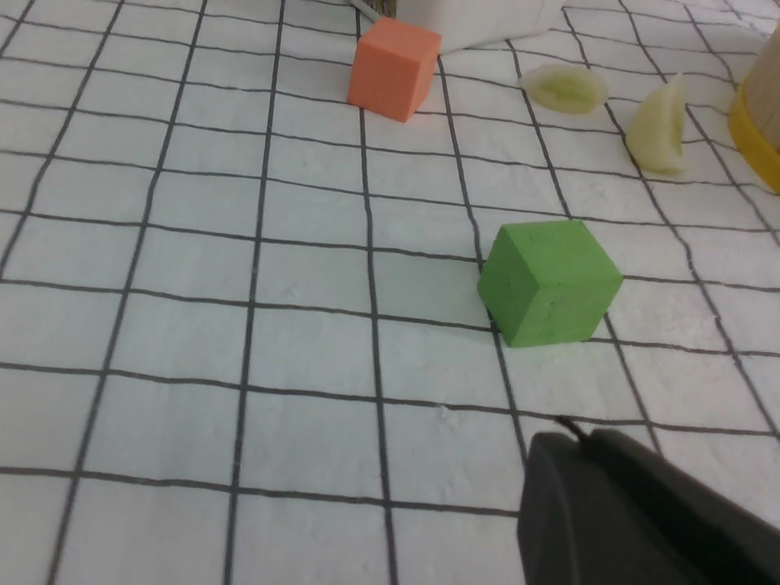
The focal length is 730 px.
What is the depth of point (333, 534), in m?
0.231
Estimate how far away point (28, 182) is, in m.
0.337
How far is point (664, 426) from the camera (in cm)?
27.6
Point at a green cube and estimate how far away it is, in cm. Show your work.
Pixel: (552, 279)
Endpoints: (478, 288), (623, 277)
Apparent size = sqrt((623 - 478)**2 + (288 - 277)**2) = 145 px
Real size ~ 5.7 cm
Depth = focal length * real size / apparent size = 730 * 5.7 / 145 = 28.7 cm
